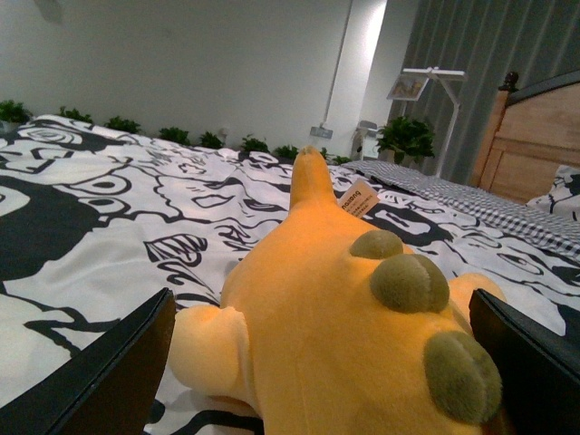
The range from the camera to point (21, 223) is 15.4 in.
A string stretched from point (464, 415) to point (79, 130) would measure 46.2 in.
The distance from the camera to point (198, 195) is 26.1 in.
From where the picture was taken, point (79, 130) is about 40.0 in away.
